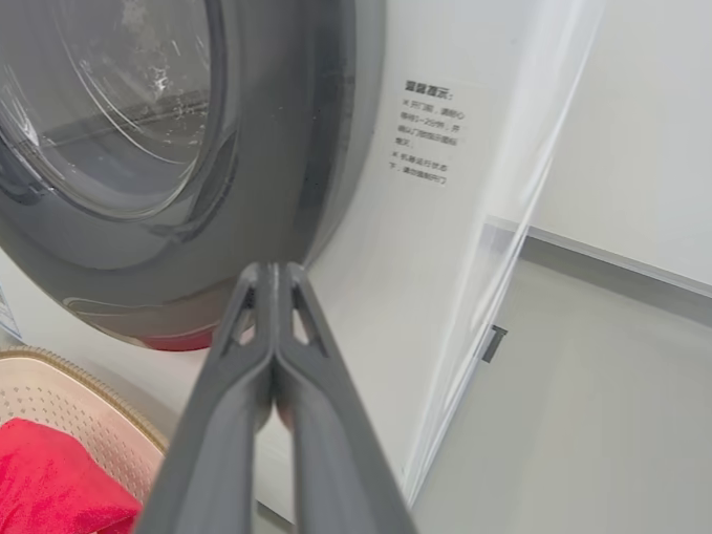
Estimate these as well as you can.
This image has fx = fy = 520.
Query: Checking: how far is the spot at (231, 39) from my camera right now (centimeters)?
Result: 24.6
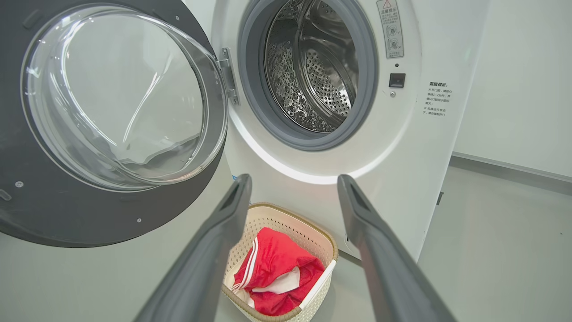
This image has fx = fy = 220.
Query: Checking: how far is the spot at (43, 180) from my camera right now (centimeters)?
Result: 26.9
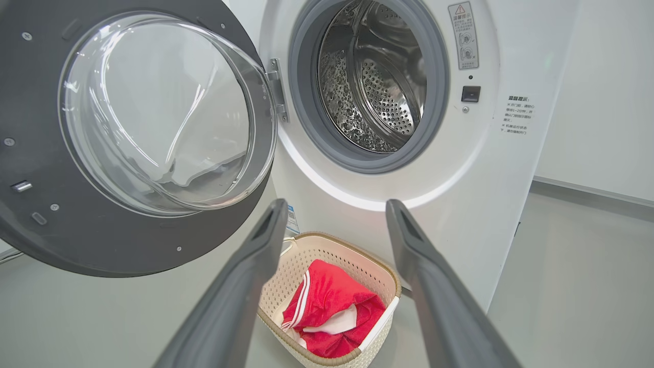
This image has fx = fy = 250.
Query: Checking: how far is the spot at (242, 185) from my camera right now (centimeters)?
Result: 45.1
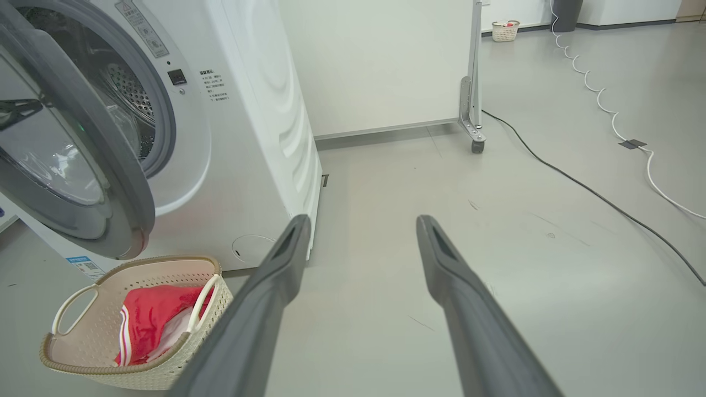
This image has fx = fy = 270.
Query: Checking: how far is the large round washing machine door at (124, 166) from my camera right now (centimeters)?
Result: 31.7
